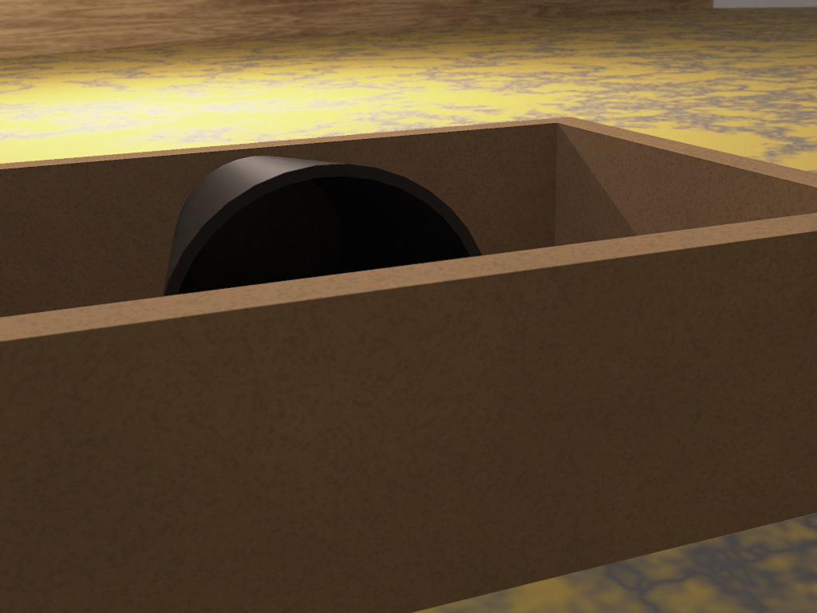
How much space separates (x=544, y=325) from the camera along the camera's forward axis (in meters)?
0.189

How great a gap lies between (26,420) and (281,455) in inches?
1.84

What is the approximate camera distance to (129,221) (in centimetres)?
33.8

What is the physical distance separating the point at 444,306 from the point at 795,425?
3.93 inches

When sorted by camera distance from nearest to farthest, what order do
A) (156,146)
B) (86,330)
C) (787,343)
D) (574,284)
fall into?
(86,330) < (574,284) < (787,343) < (156,146)

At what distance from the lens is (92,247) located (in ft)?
1.102

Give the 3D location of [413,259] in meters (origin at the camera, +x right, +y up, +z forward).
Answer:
(0.002, 0.014, 0.275)

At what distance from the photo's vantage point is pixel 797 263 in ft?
0.676

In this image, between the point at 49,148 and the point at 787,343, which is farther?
the point at 49,148

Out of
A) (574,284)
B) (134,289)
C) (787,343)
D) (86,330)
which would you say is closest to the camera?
(86,330)

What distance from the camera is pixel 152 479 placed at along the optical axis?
0.561 ft

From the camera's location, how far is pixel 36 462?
0.163 meters

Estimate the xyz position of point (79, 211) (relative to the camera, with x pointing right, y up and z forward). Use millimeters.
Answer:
(-119, 34, 331)

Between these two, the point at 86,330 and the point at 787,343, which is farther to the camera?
the point at 787,343

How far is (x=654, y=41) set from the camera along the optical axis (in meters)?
2.164

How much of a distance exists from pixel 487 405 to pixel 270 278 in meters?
0.151

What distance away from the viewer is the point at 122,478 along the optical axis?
169 mm

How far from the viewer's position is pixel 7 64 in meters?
2.140

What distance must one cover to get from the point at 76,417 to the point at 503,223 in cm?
25.2

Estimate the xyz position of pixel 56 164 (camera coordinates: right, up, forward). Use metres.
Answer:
(-0.125, 0.050, 0.323)

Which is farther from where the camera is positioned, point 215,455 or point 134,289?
point 134,289

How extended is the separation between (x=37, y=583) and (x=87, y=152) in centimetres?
72.4

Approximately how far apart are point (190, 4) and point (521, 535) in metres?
2.820
